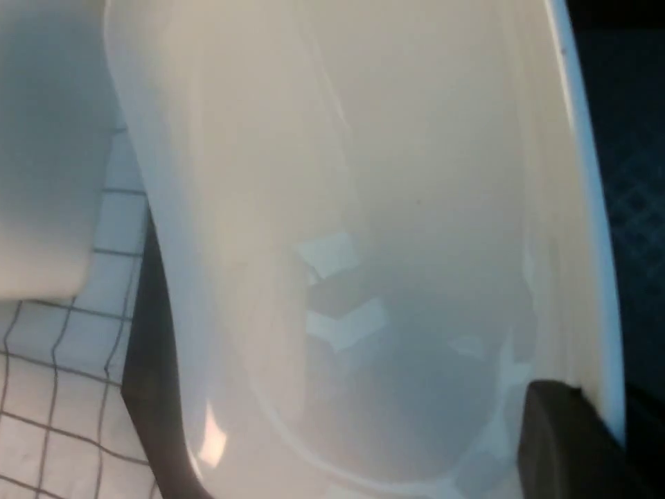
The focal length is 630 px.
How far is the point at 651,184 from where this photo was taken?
277 millimetres

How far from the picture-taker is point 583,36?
301mm

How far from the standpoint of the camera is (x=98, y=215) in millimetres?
418

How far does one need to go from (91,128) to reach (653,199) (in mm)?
323

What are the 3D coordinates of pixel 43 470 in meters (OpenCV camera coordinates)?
(-0.184, 0.141, 0.406)

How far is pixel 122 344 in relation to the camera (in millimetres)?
396

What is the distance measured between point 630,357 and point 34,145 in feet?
1.071

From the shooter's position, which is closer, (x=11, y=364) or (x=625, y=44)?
(x=625, y=44)

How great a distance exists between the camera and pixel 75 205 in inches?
15.72

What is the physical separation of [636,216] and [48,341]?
0.363 metres

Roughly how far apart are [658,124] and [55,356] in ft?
1.236

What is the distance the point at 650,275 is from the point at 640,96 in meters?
0.082

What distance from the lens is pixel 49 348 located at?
1.383ft

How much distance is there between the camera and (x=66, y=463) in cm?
39.9

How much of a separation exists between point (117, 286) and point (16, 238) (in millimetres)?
68

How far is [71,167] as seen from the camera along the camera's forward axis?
0.390 m

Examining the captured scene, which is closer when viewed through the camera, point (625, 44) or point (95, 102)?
point (625, 44)

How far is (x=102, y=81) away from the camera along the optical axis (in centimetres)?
40.5

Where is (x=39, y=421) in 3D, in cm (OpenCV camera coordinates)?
(-19.1, 11.2, 41.5)

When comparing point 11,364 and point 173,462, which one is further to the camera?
point 11,364

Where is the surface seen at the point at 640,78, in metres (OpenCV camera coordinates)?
(0.141, -0.078, 0.286)
